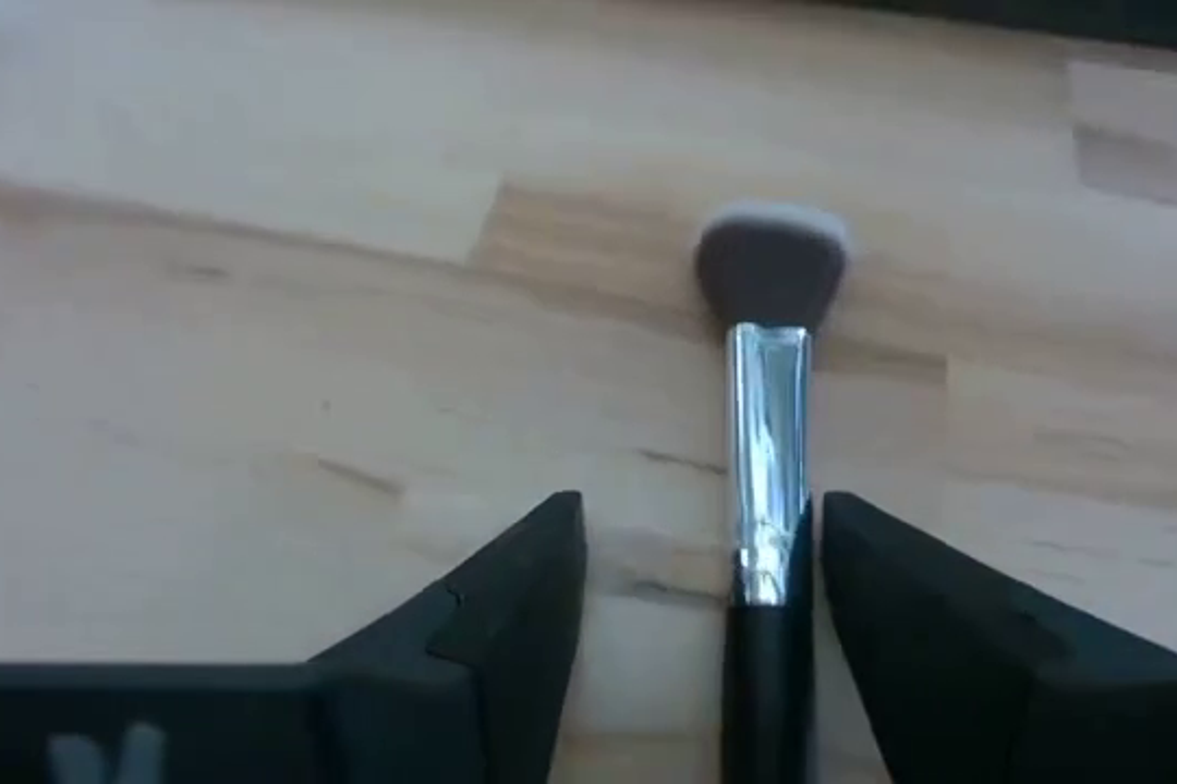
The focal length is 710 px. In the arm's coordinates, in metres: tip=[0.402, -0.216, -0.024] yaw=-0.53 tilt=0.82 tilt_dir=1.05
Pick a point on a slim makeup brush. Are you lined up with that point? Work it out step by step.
Slim makeup brush: at (761, 438)
Going straight down, the gripper lands at: (703, 514)
Error right in the picture: about 0.006 m
Error up in the picture: about 0.005 m
Picture right, in the arm's axes = (cos(yaw), sin(yaw)) = (cos(-0.53), sin(-0.53)) = (0.863, -0.506)
Picture up, in the arm's axes = (-sin(yaw), cos(yaw)) = (0.506, 0.863)
Move = error right * picture right + error up * picture up = 0.006 * (0.863, -0.506) + 0.005 * (0.506, 0.863) = (0.008, 0.001) m
Target = tip + move = (0.402, -0.216) + (0.008, 0.001) = (0.410, -0.215) m
Length of the move = sqrt(0.008^2 + 0.001^2) = 0.008 m
Lined up (within 0.02 m)? 0.008 < 0.02, so yes
